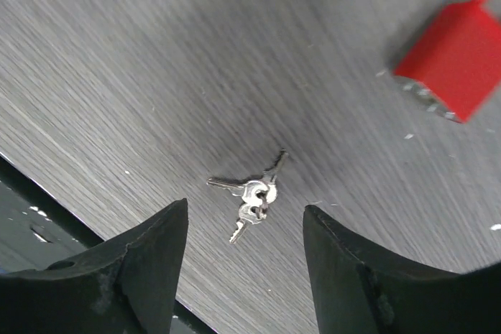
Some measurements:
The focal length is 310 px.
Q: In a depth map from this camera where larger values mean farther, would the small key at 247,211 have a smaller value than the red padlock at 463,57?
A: no
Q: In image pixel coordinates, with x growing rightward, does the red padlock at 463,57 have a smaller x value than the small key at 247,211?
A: no
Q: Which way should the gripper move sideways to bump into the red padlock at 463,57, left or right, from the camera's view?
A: right
